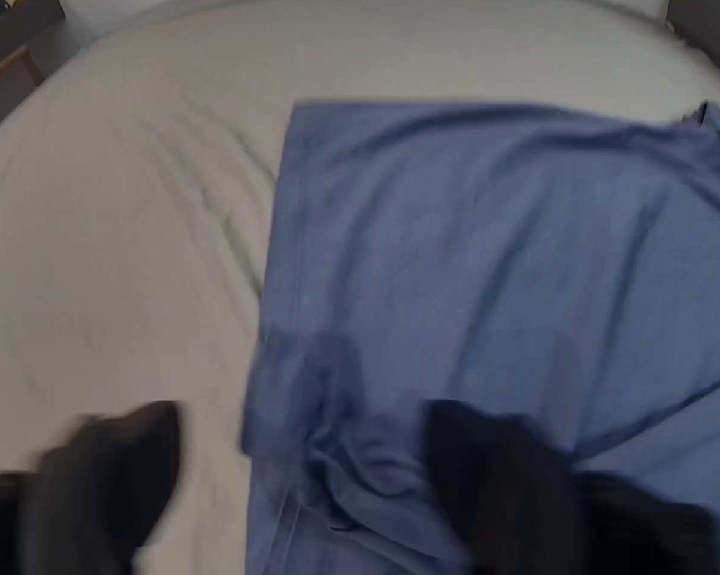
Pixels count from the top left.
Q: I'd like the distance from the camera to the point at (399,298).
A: Around 7.0 inches.
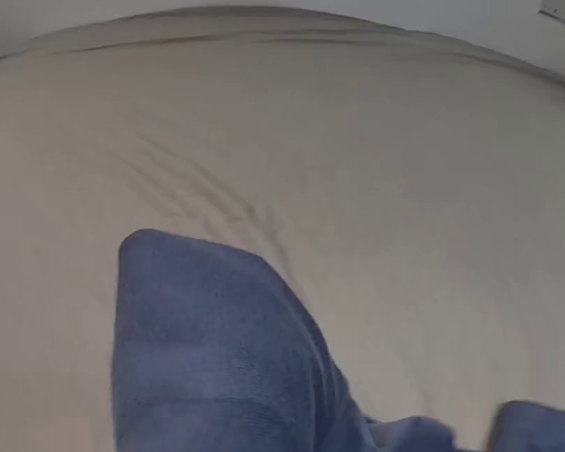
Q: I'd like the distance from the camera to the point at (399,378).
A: Around 10.8 inches.
